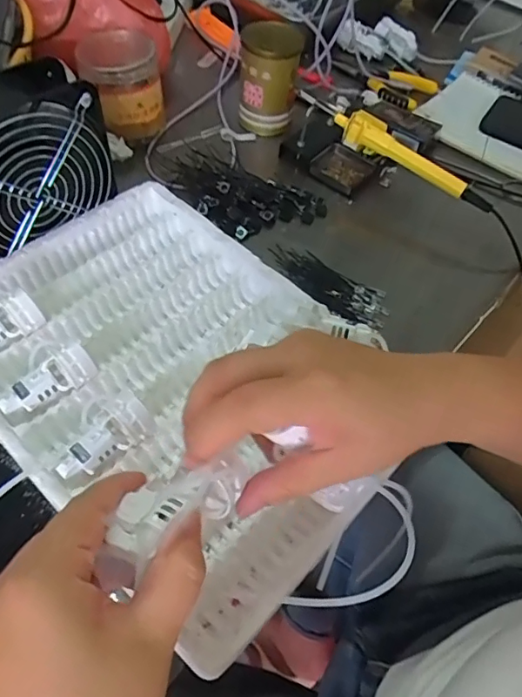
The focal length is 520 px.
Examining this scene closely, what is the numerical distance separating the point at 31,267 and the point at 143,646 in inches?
13.66

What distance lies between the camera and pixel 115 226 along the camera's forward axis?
19.57 inches

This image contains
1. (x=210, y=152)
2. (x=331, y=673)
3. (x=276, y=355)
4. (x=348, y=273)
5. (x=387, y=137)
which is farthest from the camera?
(x=348, y=273)

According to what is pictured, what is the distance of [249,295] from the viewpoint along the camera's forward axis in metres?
0.472

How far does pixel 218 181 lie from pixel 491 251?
314 mm

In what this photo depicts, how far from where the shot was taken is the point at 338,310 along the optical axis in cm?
47.1

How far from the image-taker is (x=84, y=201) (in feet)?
1.536

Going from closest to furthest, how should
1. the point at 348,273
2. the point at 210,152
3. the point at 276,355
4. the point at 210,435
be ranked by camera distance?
1. the point at 210,435
2. the point at 276,355
3. the point at 210,152
4. the point at 348,273

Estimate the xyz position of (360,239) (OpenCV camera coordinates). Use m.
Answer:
(0.120, -0.131, 0.626)

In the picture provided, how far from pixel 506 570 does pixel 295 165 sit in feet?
1.498

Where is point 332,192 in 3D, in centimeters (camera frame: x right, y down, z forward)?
(8.1, -17.6, 58.6)

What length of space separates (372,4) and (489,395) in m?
0.754

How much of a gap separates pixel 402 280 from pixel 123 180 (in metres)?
0.348

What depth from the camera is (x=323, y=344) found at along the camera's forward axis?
0.913ft

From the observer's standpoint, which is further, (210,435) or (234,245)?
(234,245)

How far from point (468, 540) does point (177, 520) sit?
12.59 inches

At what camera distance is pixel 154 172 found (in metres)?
0.568

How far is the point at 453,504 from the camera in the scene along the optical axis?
19.05 inches

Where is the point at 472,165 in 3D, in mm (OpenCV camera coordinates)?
(257, -222, 632)

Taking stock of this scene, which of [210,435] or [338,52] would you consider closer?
[210,435]

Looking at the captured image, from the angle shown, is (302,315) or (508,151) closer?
(302,315)

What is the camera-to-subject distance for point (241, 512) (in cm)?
27.0

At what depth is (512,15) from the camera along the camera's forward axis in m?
0.855
